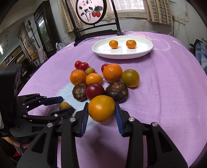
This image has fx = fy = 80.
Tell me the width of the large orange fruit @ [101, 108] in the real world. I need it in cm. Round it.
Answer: approx. 4 cm
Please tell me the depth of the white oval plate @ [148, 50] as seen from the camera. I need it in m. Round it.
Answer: approx. 0.20 m
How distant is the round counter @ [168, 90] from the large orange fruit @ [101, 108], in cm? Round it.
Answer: approx. 15 cm
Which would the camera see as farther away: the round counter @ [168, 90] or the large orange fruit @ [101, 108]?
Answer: the round counter
